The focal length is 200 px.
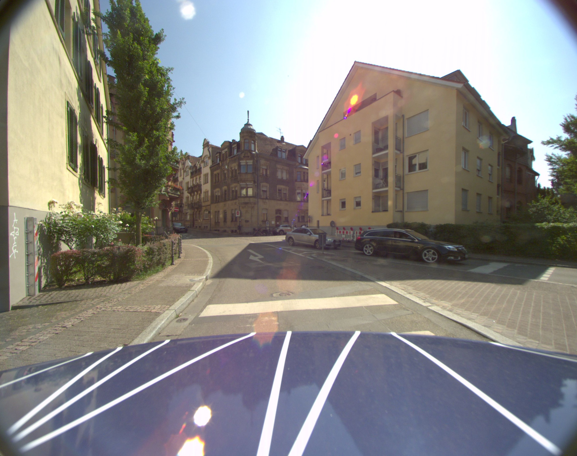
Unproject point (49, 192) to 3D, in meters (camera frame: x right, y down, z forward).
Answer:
(-5.80, -0.92, 4.90)

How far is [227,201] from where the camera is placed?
3317 centimetres

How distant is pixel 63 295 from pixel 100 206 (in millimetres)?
9265

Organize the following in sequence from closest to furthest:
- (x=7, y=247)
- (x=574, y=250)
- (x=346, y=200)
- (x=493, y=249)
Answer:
(x=7, y=247) < (x=574, y=250) < (x=493, y=249) < (x=346, y=200)

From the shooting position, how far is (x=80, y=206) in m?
7.27

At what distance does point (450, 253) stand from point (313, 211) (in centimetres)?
1650

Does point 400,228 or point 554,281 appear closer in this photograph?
point 554,281

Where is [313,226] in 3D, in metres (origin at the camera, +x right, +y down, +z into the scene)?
(2.76, -0.38, 23.95)

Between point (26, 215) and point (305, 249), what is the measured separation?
1219 centimetres

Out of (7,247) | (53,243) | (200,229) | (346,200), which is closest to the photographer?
(7,247)

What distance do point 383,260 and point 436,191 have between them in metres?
7.73

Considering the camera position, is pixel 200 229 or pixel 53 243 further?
pixel 200 229

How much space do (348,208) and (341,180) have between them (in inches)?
111

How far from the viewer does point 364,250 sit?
416 inches

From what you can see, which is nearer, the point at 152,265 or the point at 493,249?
the point at 152,265

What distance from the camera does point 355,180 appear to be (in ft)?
56.7

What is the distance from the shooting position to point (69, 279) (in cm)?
447

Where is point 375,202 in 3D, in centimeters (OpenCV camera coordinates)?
(701, -224, 1648)

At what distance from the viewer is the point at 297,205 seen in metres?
34.7

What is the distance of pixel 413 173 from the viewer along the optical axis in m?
17.8

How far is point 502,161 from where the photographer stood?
19.4 metres

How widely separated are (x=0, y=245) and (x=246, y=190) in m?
31.8

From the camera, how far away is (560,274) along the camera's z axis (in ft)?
23.6
